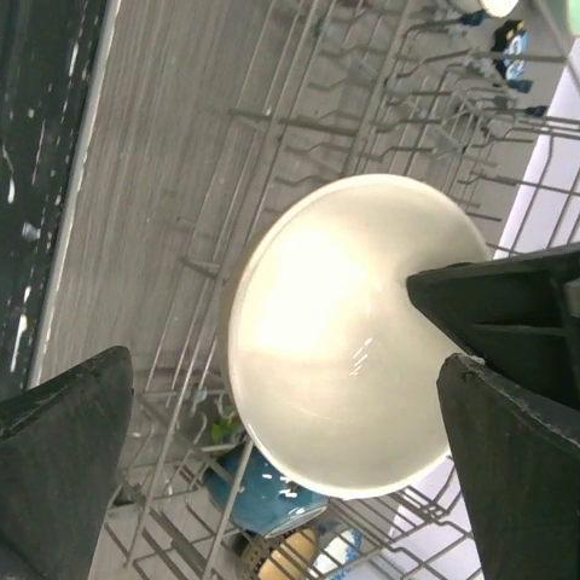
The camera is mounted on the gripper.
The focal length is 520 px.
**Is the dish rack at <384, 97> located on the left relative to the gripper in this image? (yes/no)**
No

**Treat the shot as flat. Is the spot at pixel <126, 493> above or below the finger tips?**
Below

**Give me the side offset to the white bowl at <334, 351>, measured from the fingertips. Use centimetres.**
Right by 2.1 cm

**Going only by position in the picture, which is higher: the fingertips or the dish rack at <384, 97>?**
The dish rack at <384, 97>

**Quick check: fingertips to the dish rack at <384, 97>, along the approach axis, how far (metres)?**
Roughly 0.413 m

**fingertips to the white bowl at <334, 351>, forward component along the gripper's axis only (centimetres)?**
Roughly 4.7 cm

